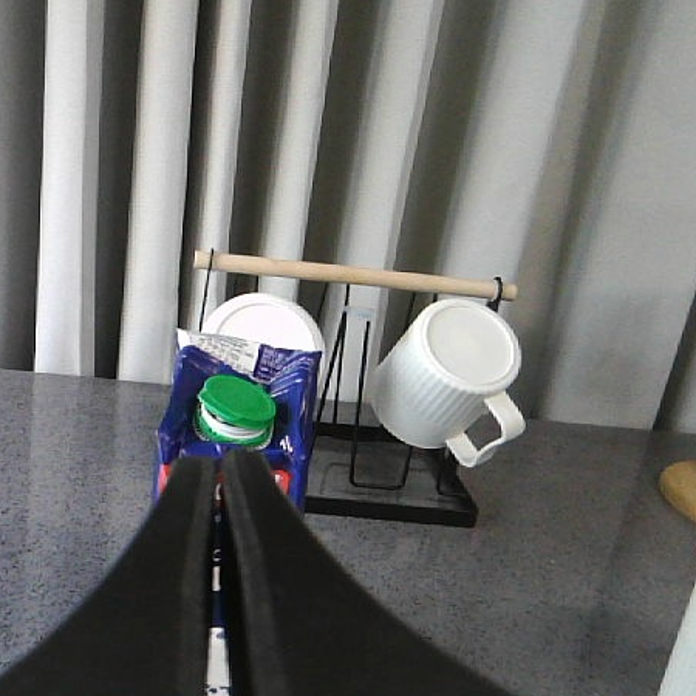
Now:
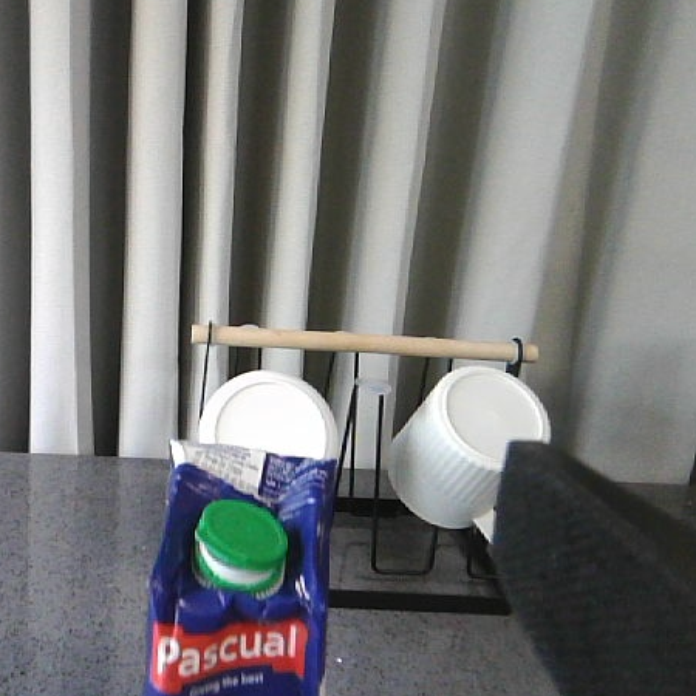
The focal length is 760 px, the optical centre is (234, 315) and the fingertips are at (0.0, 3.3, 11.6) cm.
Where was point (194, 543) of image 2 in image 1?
[196, 408]
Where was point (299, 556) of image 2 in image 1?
[285, 422]
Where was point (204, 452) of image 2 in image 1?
[207, 339]
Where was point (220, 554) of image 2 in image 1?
[218, 412]
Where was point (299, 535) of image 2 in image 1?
[286, 407]
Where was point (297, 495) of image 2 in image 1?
[287, 377]
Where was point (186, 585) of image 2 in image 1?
[188, 438]
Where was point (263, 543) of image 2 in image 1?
[256, 407]
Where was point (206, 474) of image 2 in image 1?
[208, 355]
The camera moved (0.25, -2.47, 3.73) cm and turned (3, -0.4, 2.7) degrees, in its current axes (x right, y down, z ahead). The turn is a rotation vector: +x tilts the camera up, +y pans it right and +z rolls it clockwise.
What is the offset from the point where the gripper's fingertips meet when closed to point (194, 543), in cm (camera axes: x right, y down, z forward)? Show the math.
In image 1: (196, 408)
Lens distortion: small
Without the rotation = (196, 408) rotated by (-3, 0.4, -2.7) degrees = (206, 450)
Disparity in y = 450 − 543 = -93 px
Pixels from centre = 450 − 315 = 135 px
Depth = (focal length × move down − pixels from centre × move ahead) / disparity = (760 × (-2.47) − 135 × 3.73) / (-93) = (-1877.2 − 503.55) / (-93) = -2380.75 / (-93) = 25.6 cm
Right of the camera = (x − centre x) × depth / focal length = (194 − 234) × 25.6 / 760 = -1.3 cm
Down from the camera = (y − centre y) × depth / focal length = (543 − 315) × 25.6 / 760 = 7.7 cm
From the fingertips = (right, down, depth) − fingertips = (-1.3, 7.7, 25.6) − (0.0, 3.3, 11.6) = (-1.3, 4.4, 14.0) cm
If I closed now, would that point be between the fingertips? no
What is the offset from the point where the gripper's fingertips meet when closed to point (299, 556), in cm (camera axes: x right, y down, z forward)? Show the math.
In image 1: (285, 422)
Lens distortion: small
Without the rotation = (285, 422) rotated by (-3, 0.4, -2.7) degrees = (297, 460)
Disparity in y = 460 − 556 = -96 px
Pixels from centre = 460 − 315 = 145 px
Depth = (focal length × move down − pixels from centre × move ahead) / disparity = (760 × (-2.47) − 145 × 3.73) / (-96) = (-1877.2 − 540.85) / (-96) = -2418.05 / (-96) = 25.2 cm
Right of the camera = (x − centre x) × depth / focal length = (299 − 234) × 25.2 / 760 = 2.2 cm
Down from the camera = (y − centre y) × depth / focal length = (556 − 315) × 25.2 / 760 = 8.0 cm
From the fingertips = (right, down, depth) − fingertips = (2.2, 8.0, 25.2) − (0.0, 3.3, 11.6) = (2.2, 4.7, 13.6) cm
If I closed now, would that point be between the fingertips? no
